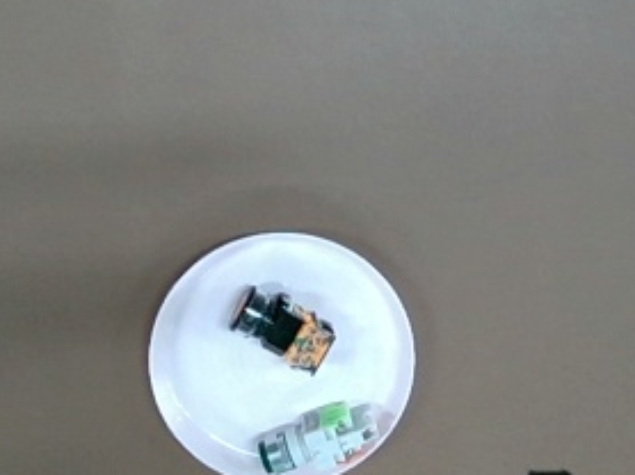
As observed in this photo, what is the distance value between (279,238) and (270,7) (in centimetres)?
15.8

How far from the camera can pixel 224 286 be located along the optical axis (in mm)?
623

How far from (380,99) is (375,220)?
0.278ft

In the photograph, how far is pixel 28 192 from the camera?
611 millimetres

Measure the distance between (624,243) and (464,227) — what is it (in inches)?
4.59

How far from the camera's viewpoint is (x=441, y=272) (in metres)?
0.633

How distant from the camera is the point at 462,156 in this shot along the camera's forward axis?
2.018 feet

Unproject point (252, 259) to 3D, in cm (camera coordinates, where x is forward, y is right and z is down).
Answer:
(61.9, -4.5, 1.4)

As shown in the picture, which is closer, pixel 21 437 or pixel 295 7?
pixel 295 7

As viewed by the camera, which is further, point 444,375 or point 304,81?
point 444,375

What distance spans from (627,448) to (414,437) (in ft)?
0.523

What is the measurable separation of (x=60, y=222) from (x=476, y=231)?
11.46 inches

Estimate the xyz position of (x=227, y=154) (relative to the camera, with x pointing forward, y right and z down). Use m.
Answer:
(0.610, -0.062, -0.058)

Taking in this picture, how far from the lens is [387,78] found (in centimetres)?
60.2

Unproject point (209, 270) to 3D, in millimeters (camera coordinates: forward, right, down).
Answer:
(618, -75, 22)

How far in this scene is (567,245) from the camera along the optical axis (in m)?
0.631

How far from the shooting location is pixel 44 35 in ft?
1.932

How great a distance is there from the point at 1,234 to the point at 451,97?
0.326 m

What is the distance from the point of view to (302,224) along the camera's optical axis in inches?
24.49

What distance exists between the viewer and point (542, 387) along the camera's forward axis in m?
0.653
